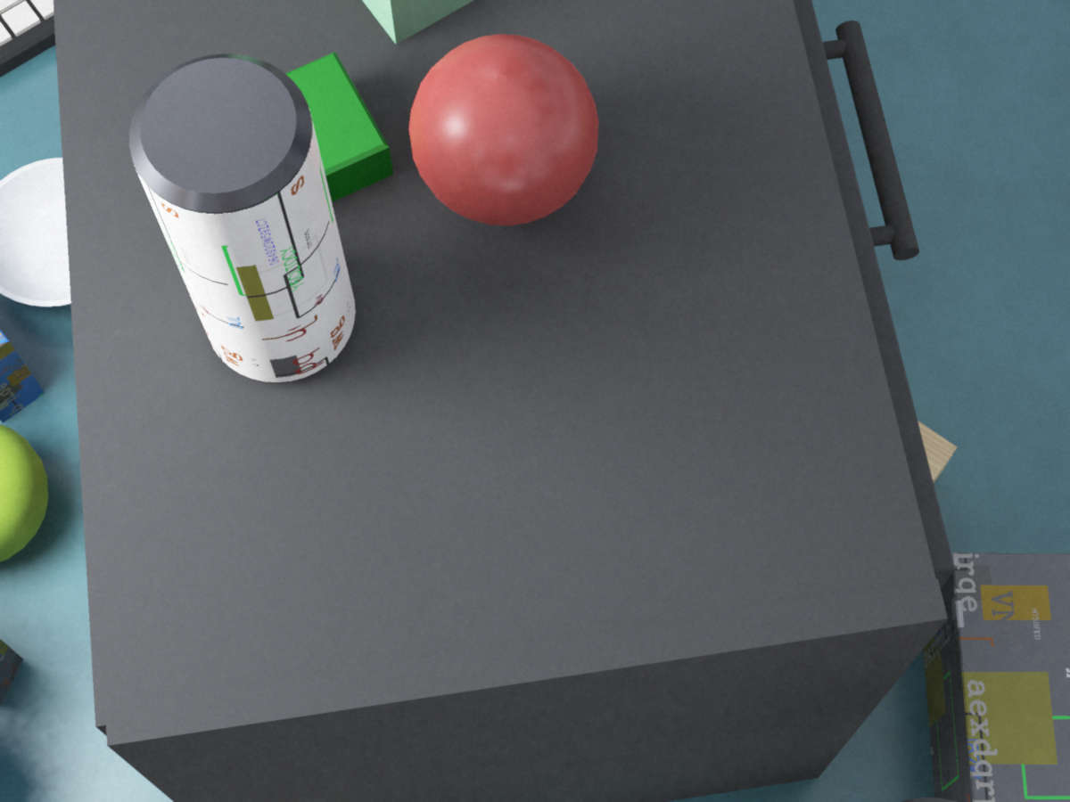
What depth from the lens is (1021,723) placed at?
31.40 inches

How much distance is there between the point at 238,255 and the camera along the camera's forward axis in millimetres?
526

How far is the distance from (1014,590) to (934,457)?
0.10m

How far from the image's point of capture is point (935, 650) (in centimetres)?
86.1

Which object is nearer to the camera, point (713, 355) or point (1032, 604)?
point (713, 355)

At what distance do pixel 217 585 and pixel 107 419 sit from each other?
0.242 ft

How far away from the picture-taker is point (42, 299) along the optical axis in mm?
948

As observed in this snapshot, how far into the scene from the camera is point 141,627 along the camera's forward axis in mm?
589

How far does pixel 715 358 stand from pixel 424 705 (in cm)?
15.8

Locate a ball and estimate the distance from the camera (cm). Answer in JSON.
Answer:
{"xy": [504, 130], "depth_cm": 58.8}

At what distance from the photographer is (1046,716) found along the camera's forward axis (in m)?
0.80

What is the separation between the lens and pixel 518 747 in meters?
0.68

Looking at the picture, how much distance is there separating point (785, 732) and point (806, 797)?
0.14m

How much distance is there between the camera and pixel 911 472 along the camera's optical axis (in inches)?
24.60

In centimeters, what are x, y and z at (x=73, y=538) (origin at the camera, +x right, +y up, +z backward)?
(-24.0, -7.2, -91.5)

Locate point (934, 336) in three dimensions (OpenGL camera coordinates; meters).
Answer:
(0.217, 0.035, -0.956)

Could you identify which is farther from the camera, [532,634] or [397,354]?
[397,354]

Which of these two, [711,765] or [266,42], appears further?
[711,765]
